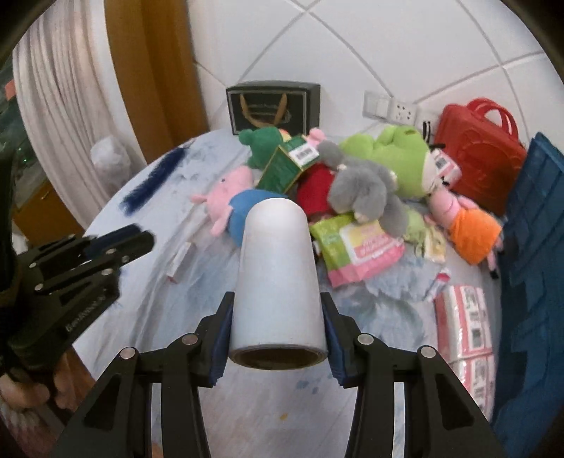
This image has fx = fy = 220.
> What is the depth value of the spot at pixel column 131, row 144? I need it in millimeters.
Looks like 1123 millimeters.
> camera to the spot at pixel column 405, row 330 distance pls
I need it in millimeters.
257 millimeters.
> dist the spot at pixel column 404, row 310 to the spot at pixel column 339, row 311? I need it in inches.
About 4.1 inches, straight-line.
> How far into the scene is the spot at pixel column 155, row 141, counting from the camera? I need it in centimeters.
The spot at pixel column 155, row 141 sits about 80.0 centimeters away.
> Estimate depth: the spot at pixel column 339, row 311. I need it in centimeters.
Approximately 28.9 centimeters.
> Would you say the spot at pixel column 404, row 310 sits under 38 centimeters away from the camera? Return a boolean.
True
